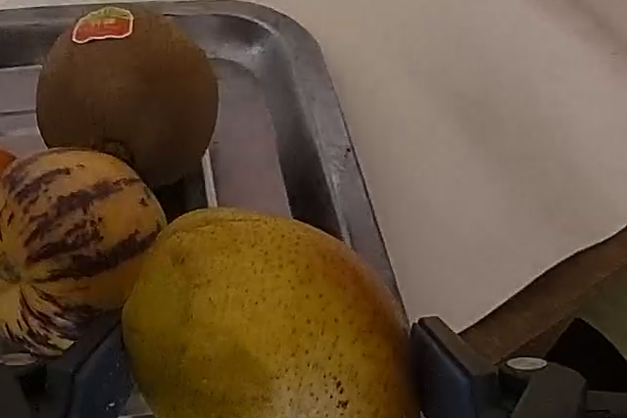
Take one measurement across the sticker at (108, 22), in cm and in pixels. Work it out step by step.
Real size: about 1.8 cm
Edges: (73, 28), (132, 19)
Size in the image = sqrt((132 - 73)^2 + (28 - 19)^2) = 60 px
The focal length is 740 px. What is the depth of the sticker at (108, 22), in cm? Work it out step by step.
Depth = focal length * real size / size in the image = 740 * 1.8 / 60 = 22.2 cm
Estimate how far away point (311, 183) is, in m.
0.224
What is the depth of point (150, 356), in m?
0.121
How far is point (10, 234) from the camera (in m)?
0.169
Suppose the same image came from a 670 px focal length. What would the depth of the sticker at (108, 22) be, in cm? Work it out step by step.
Depth = focal length * real size / size in the image = 670 * 1.8 / 60 = 20.1 cm
